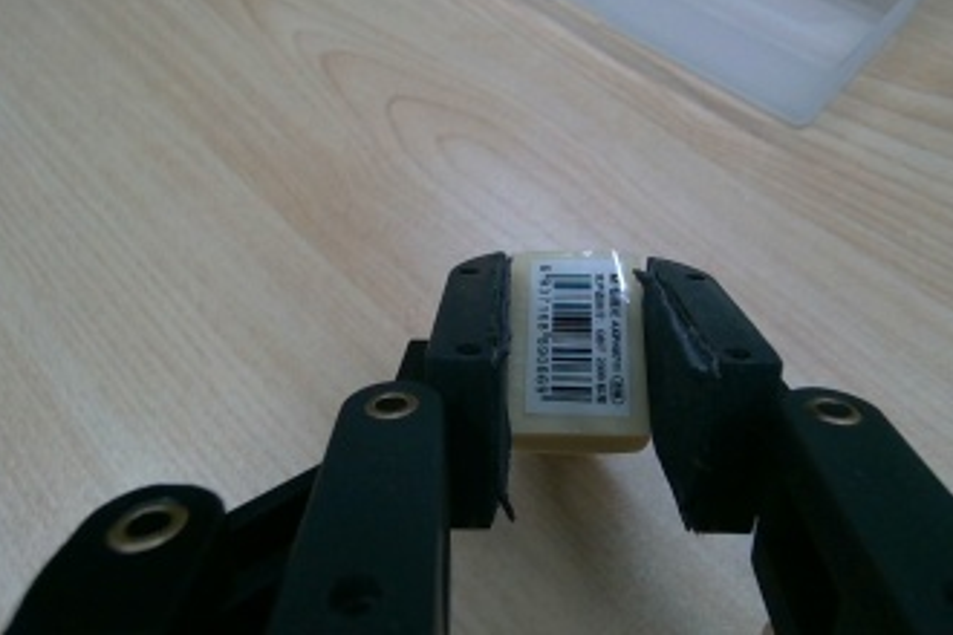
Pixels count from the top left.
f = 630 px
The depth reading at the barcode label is 0.100 m.
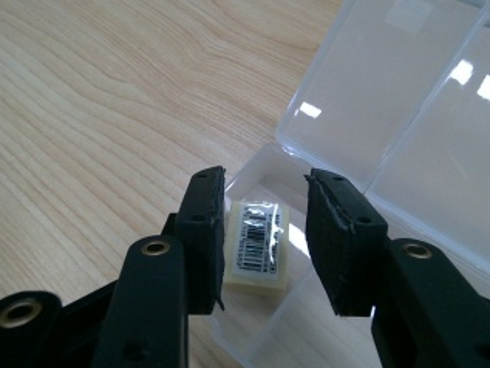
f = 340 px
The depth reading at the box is 0.117 m.
